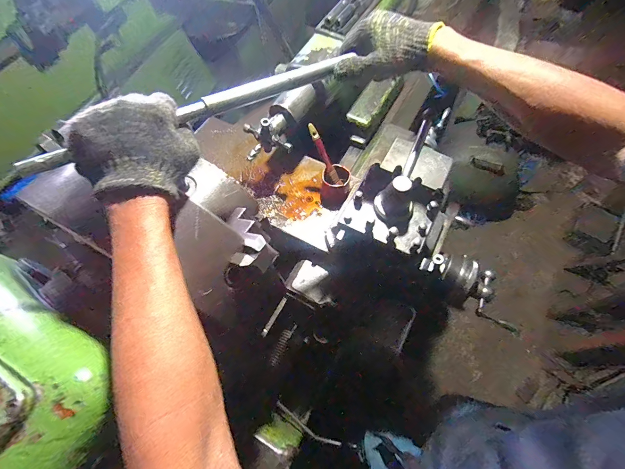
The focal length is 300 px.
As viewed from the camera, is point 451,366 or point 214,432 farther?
point 451,366

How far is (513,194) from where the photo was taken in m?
1.375

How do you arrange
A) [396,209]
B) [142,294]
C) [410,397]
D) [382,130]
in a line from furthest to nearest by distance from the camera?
[382,130], [410,397], [396,209], [142,294]

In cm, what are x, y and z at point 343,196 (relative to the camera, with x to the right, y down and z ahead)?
(7.0, -8.8, 69.1)

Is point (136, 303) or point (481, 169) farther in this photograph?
point (481, 169)

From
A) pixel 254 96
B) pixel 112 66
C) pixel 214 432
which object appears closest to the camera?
pixel 214 432

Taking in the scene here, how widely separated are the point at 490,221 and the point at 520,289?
14.25 inches

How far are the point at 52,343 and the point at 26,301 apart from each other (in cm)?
7.6

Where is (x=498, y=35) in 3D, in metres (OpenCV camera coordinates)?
(0.733, -0.785, 1.181)

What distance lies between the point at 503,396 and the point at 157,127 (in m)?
1.577

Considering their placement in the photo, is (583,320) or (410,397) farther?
(583,320)

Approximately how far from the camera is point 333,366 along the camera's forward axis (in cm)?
71.9

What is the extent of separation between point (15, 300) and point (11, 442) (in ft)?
0.532

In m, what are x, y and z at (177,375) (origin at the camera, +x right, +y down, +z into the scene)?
(-0.100, 0.104, 0.220)

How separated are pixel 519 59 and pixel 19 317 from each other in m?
0.640

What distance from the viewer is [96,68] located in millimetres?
1257

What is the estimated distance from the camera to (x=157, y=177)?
29.6cm

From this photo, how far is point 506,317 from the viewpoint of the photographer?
141.3cm

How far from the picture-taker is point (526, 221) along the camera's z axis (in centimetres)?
146.3

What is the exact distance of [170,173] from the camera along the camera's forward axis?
0.305 meters

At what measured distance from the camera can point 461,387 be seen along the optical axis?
129.4cm

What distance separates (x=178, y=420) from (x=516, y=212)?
1.680 metres

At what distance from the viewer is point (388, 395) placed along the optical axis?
27.04 inches
